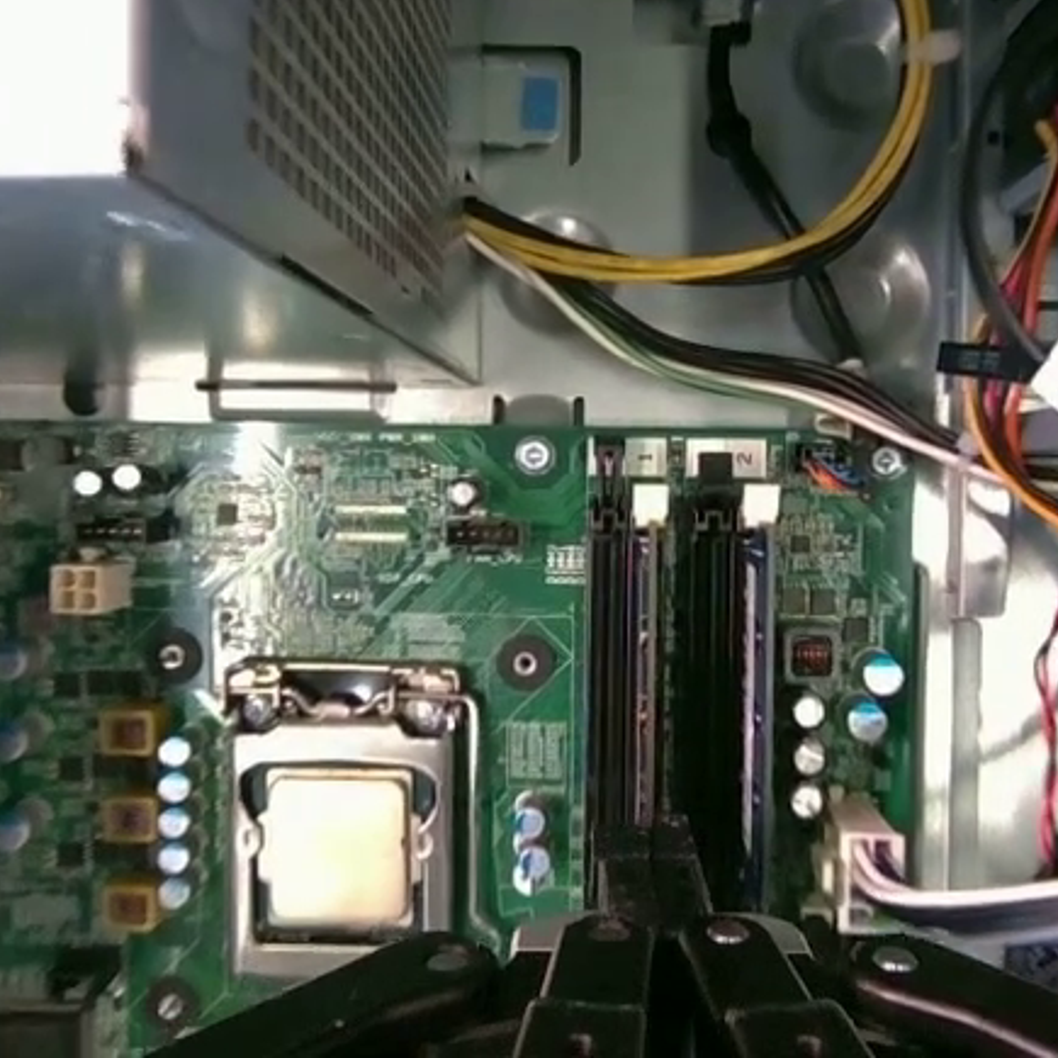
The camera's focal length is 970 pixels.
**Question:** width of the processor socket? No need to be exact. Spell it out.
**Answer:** three centimetres

